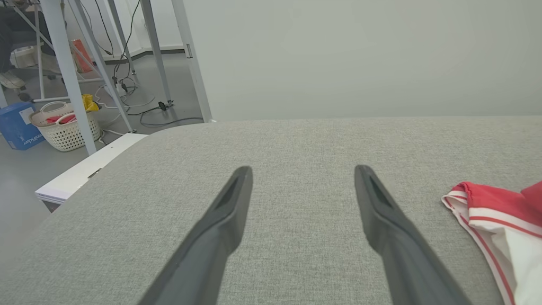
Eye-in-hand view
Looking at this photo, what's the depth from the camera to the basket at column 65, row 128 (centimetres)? 125.9
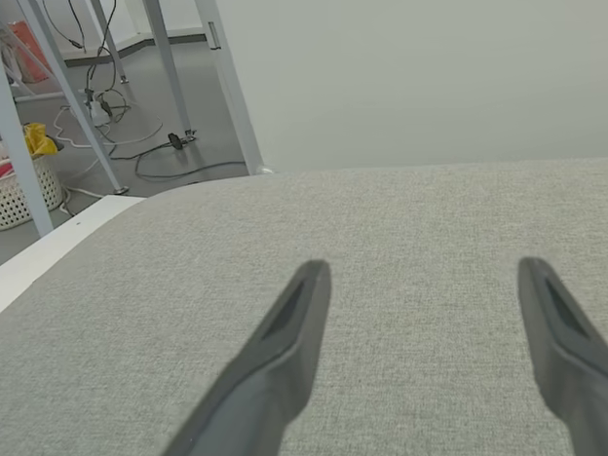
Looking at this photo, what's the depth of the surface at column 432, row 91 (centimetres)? 61.5
